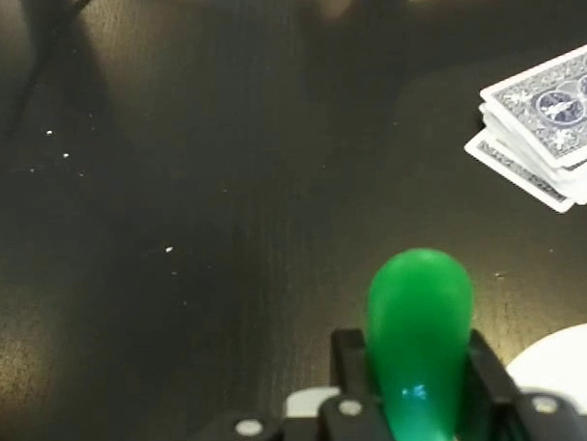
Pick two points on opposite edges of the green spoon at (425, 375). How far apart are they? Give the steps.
Actual span ≈ 2.0 cm
Edges: (373, 370), (462, 379)
Span in pixels = √((462 − 373)² + (379 − 370)²) = 89 px
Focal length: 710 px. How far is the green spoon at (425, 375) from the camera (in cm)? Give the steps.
Depth = focal length × actual span / span in pixels = 710 × 2.0 / 89 = 16.0 cm
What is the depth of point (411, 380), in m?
0.149
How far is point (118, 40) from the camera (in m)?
0.428
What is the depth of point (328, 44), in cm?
41.7
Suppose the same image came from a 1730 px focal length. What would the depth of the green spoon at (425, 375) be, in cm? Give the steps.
Depth = focal length × actual span / span in pixels = 1730 × 2.0 / 89 = 38.9 cm
